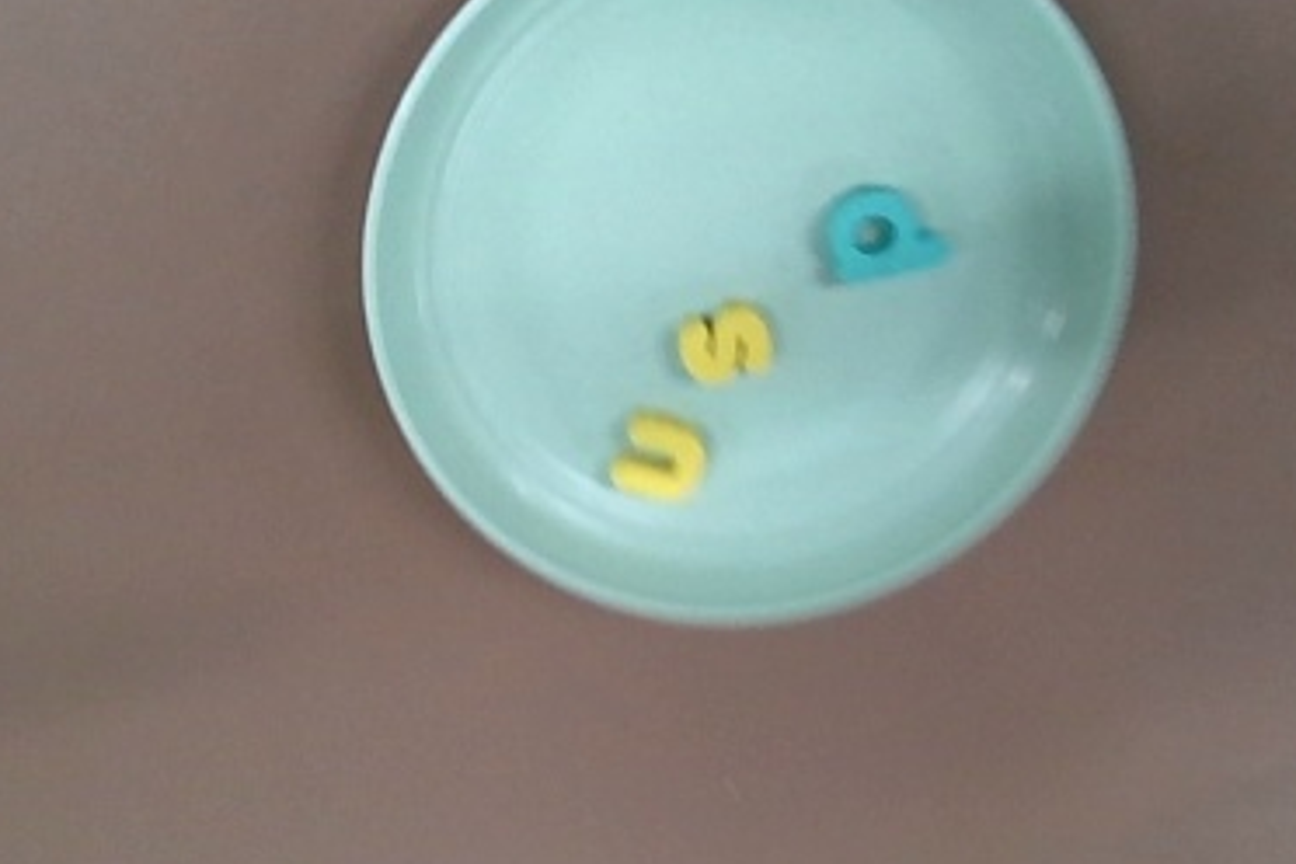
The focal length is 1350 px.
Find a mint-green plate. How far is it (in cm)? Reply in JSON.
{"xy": [632, 134], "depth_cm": 34.4}
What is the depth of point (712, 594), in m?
0.397
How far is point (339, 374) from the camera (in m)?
0.369
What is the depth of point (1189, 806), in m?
0.489
